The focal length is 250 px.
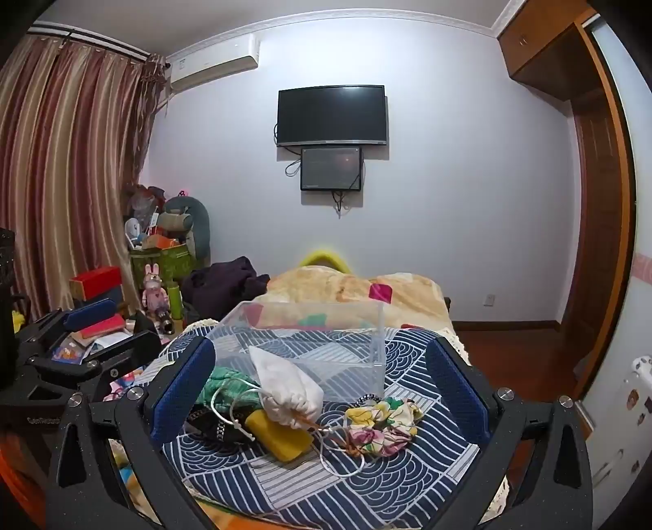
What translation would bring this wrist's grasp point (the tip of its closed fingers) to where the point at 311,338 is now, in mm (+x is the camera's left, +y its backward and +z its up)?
(14, -329, -89)

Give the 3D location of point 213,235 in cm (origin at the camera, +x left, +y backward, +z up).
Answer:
(84.5, -188.4, 28.7)

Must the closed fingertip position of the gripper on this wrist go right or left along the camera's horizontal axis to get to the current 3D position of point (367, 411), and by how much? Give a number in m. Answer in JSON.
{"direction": "right", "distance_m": 0.053}

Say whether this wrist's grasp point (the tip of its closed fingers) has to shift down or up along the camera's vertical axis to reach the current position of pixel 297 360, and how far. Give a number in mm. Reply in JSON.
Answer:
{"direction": "down", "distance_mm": 70}

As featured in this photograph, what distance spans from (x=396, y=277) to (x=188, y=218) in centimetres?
153.8

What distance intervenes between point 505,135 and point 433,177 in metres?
0.742

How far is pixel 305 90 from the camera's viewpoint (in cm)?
140.4

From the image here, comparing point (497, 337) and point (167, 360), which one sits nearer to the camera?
point (167, 360)

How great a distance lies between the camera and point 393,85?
4.418ft

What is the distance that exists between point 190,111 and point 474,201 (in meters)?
2.364

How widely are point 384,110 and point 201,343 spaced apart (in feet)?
5.646

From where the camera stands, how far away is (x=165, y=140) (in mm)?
1743

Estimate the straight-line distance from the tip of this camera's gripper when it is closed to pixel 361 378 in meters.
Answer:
0.176

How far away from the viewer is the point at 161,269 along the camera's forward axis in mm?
1488

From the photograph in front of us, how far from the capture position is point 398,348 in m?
0.384

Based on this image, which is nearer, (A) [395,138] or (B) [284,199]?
(A) [395,138]

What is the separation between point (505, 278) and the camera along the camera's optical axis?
5.057ft

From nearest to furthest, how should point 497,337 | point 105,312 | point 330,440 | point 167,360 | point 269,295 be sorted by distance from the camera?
point 105,312
point 330,440
point 167,360
point 269,295
point 497,337

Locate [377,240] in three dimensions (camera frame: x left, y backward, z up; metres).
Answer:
(-0.398, -1.669, 0.207)

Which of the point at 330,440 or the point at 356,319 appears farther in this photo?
the point at 356,319

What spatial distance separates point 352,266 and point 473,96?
1605 mm

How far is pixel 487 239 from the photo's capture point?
4.936ft

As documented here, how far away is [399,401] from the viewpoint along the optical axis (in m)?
0.255

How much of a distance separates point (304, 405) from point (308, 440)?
0.054 m

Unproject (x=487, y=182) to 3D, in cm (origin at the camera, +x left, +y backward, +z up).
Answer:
(-117.7, -140.0, 61.6)

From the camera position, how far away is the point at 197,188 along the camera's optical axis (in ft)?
5.923

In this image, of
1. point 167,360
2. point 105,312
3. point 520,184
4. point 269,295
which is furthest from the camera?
point 520,184
